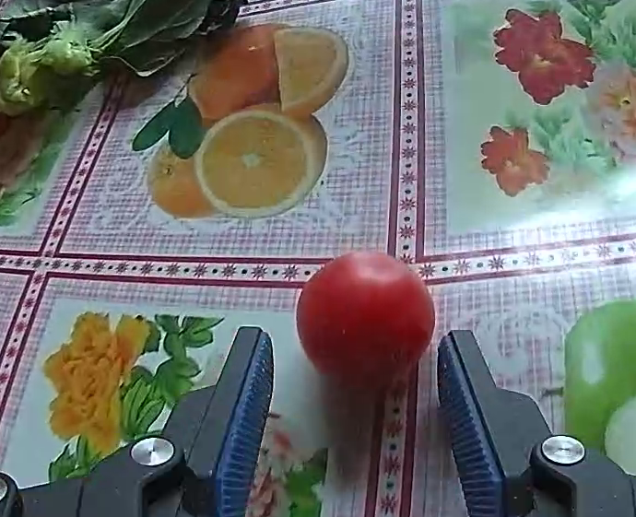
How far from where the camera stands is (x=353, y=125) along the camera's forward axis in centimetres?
18.2

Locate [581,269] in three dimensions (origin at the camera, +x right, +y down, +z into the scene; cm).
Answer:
(6.7, 0.4, 13.5)

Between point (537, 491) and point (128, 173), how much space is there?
17.3cm

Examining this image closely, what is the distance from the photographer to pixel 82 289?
176 millimetres

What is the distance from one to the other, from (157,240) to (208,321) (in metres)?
0.038

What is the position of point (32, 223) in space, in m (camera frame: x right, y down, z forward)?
(-0.109, -0.011, 0.198)

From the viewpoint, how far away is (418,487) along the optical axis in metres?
0.120

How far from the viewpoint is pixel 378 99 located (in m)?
0.185

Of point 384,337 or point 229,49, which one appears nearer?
point 384,337

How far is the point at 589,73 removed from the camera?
0.544 ft

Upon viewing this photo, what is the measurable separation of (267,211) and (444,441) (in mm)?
88

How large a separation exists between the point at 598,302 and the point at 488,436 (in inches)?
2.41

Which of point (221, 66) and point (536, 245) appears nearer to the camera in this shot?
point (536, 245)

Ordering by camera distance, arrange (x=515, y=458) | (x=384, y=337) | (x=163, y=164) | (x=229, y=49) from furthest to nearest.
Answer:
1. (x=229, y=49)
2. (x=163, y=164)
3. (x=384, y=337)
4. (x=515, y=458)

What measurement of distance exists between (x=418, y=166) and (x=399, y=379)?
67 millimetres

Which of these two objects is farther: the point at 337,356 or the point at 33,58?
the point at 33,58

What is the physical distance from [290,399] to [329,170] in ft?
0.240

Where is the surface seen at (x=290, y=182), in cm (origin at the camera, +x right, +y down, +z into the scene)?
(-0.9, -2.4, 17.8)

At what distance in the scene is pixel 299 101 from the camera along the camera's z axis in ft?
0.635

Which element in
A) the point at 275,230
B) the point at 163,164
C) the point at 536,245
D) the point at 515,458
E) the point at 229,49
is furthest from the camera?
the point at 229,49

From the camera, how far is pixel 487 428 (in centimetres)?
8.8

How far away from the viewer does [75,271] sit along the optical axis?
18.1 centimetres

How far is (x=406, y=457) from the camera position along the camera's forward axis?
0.125 m
